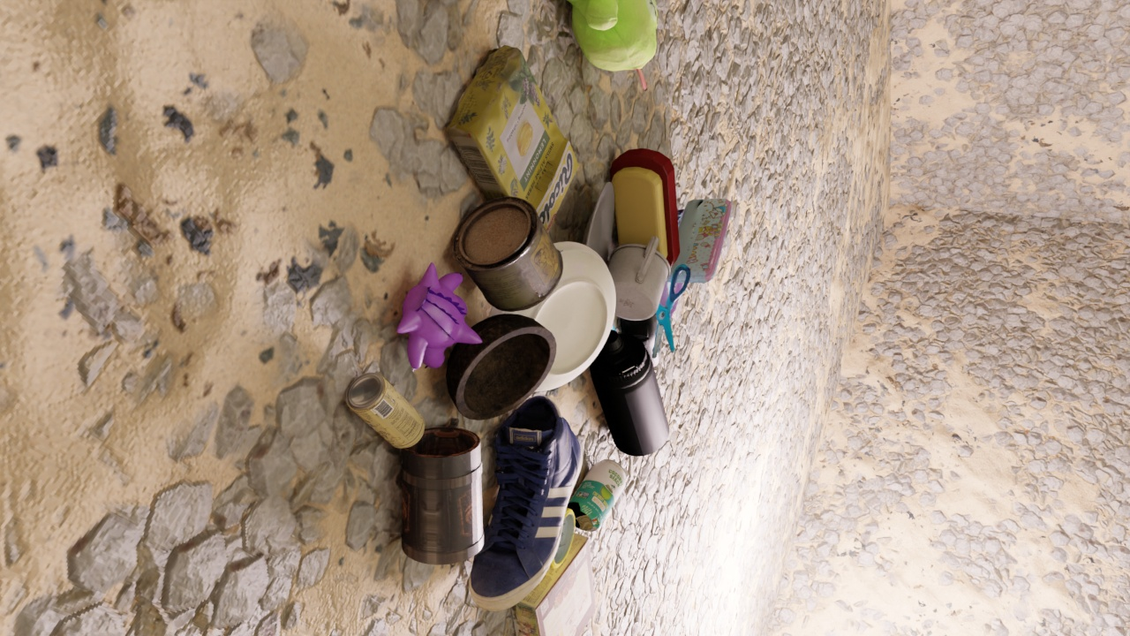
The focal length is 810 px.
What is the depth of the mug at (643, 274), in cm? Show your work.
Edge pixels: (637, 244), (637, 321)
True span across the view: about 10.1 cm
Span in pixels = 321 - 244 = 77 px
Depth = focal length * true span / span in pixels = 810 * 10.1 / 77 = 106.2 cm
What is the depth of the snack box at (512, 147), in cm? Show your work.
Edge pixels: (472, 78), (550, 226)
True span across the view: about 17.1 cm
Span in pixels = sqrt((550 - 472)^2 + (226 - 78)^2) = 167 px
Depth = focal length * true span / span in pixels = 810 * 17.1 / 167 = 82.9 cm
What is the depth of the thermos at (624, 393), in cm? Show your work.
Edge pixels: (611, 330), (648, 454)
True span across the view: about 18.1 cm
Span in pixels = sqrt((648 - 611)^2 + (454 - 330)^2) = 129 px
Depth = focal length * true span / span in pixels = 810 * 18.1 / 129 = 113.7 cm
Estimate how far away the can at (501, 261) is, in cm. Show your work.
Edge pixels: (479, 206), (536, 305)
True span across the view: about 11.3 cm
Span in pixels = sqrt((536 - 479)^2 + (305 - 206)^2) = 114 px
Depth = focal length * true span / span in pixels = 810 * 11.3 / 114 = 80.3 cm
